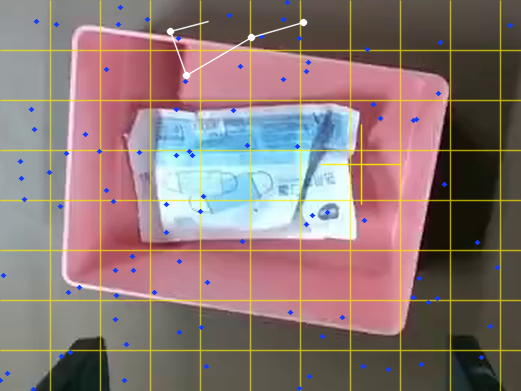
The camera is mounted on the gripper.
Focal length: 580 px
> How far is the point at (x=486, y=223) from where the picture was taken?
59.3 centimetres.
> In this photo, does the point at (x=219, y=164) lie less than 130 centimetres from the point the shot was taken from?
Yes.
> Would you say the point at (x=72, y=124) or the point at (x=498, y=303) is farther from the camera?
The point at (x=498, y=303).
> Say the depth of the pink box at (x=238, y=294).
57.1 centimetres.
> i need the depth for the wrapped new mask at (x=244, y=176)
58.8 centimetres.
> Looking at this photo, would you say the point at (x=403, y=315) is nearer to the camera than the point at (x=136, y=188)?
Yes.
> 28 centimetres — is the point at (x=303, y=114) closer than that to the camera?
No.
